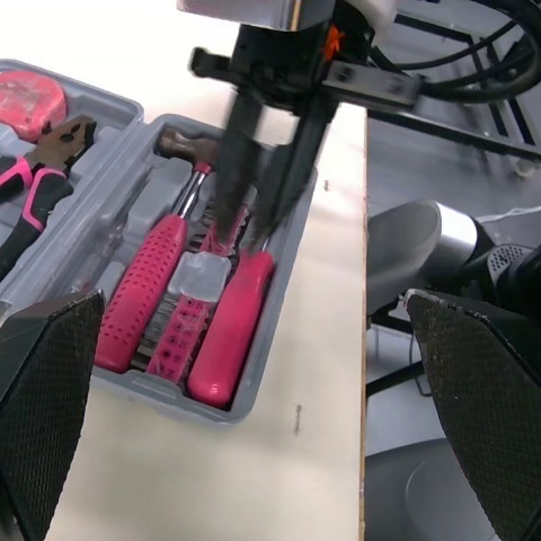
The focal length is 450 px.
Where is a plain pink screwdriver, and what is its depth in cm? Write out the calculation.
Location: (233, 327)
Endpoints: (212, 319), (254, 334)
Size in pixels = sqrt((254 - 212)^2 + (334 - 319)^2) = 45 px
Actual size ≈ 2.2 cm
Depth = focal length * actual size / size in pixels = 450 * 2.2 / 45 = 22.0 cm
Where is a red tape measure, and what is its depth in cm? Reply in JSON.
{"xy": [11, 95], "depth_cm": 29.8}
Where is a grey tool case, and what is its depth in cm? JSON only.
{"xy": [127, 158], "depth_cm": 28.5}
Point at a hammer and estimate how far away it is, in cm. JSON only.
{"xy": [143, 287], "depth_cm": 22.9}
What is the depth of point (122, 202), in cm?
26.5
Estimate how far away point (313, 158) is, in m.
0.190
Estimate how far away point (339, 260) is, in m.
0.290
